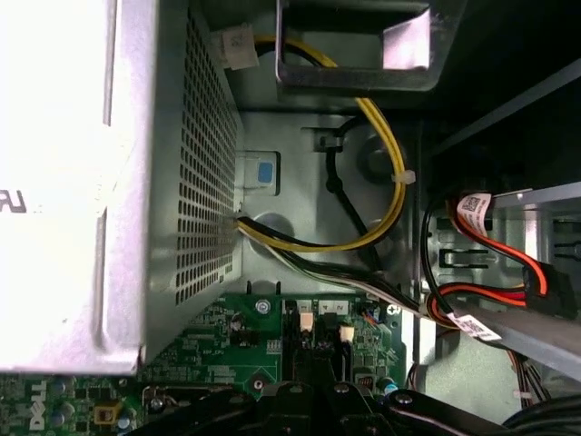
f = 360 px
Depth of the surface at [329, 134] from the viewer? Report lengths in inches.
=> 9 in
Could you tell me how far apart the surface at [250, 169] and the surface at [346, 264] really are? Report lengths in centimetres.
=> 8 cm
